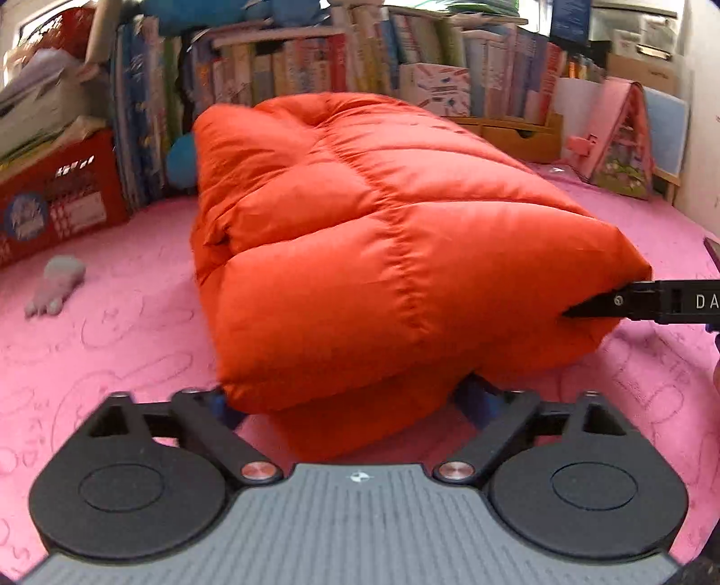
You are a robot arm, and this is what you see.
Has point x=193, y=159 got more than 0.2 m of space between it and the camera?
Yes
I want the one farther from the camera, point x=240, y=176 or point x=536, y=59.
Point x=536, y=59 is the farther one.
Point x=569, y=239 closer than 0.05 m to the lens?
No
How far back from the lens is point x=176, y=313?
0.210 m or so.
Please estimate how far point x=158, y=131 lies from point x=176, y=313.
Just about 0.317 m.
What's the length of the vector from point x=569, y=239 to point x=492, y=290?
Roughly 0.043 m in a straight line.
which of point x=158, y=131 and point x=492, y=290 does the camera see from farther away
Point x=158, y=131 is the farther one.
Q: distance between point x=193, y=159 and point x=536, y=59?
Best guess: 0.700 m.
